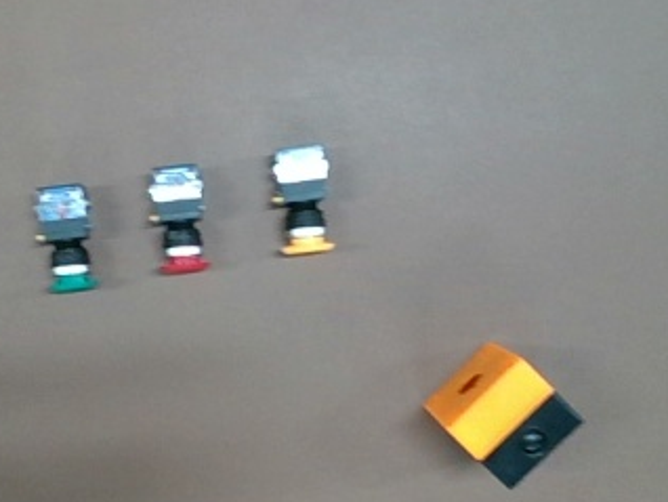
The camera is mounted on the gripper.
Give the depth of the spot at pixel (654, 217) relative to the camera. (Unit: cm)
Around 65.9 cm.
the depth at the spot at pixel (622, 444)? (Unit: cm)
Around 66.8 cm.
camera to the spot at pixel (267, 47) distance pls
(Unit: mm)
Around 616 mm.
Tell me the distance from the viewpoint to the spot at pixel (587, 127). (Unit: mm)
Around 649 mm.
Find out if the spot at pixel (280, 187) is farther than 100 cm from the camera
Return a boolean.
False
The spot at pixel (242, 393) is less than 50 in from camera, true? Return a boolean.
True
